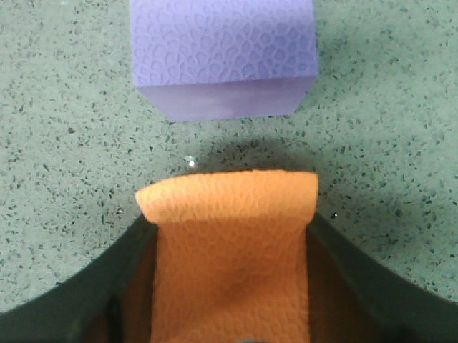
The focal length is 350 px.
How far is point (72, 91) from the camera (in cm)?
17.6
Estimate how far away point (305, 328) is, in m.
0.100
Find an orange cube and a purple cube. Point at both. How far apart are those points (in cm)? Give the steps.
Orange cube: at (229, 271), depth ≈ 10.3 cm
Purple cube: at (223, 53), depth ≈ 11.4 cm
Offset across the image ≈ 6.7 cm
Depth offset = 11.4 − 10.3 = 1.1 cm
Straight-line distance = √(offset across the image² + depth offset²) = √(6.7² + 1.1²) = 6.8 cm
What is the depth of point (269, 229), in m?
0.104
